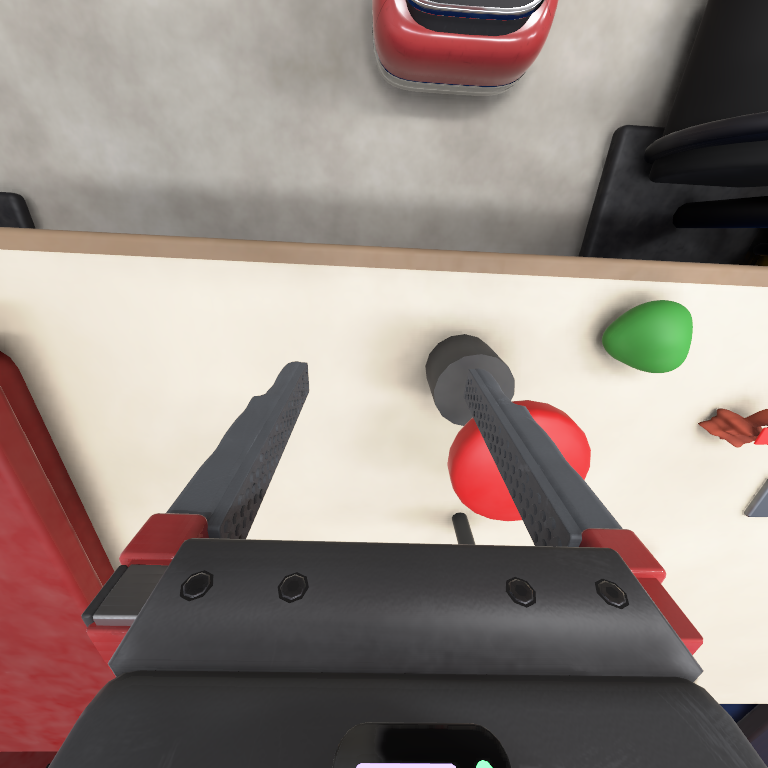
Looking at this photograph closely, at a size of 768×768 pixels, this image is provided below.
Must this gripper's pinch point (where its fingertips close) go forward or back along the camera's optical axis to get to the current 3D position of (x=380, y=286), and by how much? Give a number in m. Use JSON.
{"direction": "forward", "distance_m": 0.209}

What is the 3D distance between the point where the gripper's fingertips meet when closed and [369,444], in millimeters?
319

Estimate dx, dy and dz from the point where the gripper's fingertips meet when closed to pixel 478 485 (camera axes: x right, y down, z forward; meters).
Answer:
(0.067, 0.076, 0.068)

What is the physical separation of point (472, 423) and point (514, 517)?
0.281 ft

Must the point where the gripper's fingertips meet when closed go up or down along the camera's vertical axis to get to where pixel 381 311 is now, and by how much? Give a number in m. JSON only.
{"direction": "up", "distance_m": 0.085}

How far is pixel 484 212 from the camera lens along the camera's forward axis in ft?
3.760

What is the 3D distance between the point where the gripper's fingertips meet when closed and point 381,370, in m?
0.256

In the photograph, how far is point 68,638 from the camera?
51.6cm

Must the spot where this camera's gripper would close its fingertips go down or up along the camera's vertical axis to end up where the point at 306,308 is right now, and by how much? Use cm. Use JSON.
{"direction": "up", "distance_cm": 8.8}

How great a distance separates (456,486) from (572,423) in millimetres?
93

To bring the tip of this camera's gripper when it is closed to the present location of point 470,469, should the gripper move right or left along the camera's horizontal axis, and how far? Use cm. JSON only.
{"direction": "right", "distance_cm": 6.0}

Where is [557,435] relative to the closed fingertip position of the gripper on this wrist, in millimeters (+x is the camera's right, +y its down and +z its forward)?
(116, 37, 51)

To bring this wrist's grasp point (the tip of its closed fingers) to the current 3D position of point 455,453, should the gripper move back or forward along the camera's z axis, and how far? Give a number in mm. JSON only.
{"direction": "forward", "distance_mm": 69}

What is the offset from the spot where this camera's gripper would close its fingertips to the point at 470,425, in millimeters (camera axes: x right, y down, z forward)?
(61, 32, 67)

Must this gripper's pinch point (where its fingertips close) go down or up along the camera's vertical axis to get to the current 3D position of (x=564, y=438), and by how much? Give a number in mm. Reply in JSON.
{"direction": "down", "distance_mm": 39}

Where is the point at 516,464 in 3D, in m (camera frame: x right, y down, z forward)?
(0.043, 0.026, 0.106)

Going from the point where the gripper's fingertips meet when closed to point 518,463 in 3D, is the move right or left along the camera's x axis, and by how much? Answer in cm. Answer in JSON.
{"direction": "right", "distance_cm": 4.2}

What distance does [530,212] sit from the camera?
1148mm

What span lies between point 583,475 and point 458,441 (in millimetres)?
94

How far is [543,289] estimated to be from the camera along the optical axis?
382 millimetres
